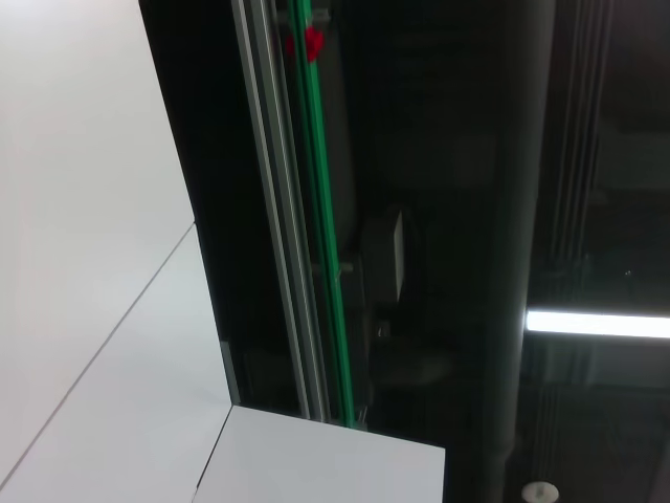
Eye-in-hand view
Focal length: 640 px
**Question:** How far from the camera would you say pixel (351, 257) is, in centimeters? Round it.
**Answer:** 231 cm.

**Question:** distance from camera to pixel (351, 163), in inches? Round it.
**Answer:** 93 in.

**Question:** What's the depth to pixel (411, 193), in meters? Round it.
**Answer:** 2.41 m.

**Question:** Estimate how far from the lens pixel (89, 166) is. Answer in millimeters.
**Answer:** 620 mm.

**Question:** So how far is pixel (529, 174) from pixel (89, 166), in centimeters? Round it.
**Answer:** 191 cm.

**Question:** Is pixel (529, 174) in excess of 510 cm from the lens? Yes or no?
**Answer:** No.

